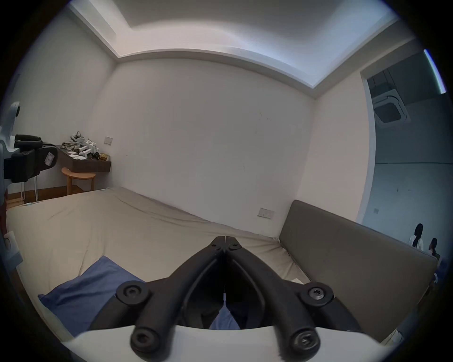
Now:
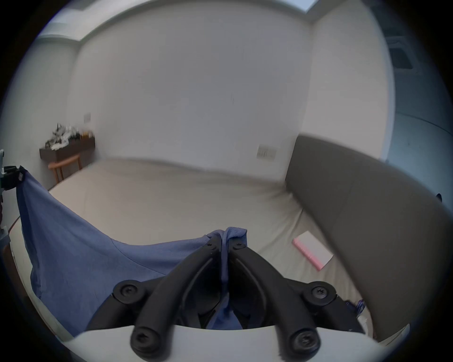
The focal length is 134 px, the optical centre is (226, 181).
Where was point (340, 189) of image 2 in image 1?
[324, 246]
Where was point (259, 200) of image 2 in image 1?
[257, 253]
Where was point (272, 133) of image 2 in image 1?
[272, 198]
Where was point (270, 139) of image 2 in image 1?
[269, 202]
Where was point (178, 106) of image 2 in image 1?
[197, 163]
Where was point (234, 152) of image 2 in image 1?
[238, 211]
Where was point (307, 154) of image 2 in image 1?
[299, 217]
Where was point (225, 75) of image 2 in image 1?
[241, 144]
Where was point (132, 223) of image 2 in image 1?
[156, 260]
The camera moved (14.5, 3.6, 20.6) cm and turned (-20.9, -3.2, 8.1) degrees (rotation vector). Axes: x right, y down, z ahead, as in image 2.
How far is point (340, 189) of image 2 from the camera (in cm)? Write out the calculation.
In image 1: (324, 246)
Lens distortion: too large to triangulate
Depth by eye: about 54.8 cm
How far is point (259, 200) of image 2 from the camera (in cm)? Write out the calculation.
In image 1: (257, 253)
Lens distortion: too large to triangulate
Depth by eye: about 90.8 cm
